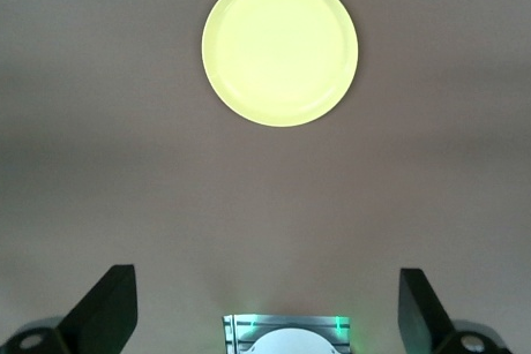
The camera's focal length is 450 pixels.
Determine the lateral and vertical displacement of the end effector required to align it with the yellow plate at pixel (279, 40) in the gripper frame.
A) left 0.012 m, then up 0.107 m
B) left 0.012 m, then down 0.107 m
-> A
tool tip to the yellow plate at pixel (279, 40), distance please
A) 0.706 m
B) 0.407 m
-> B
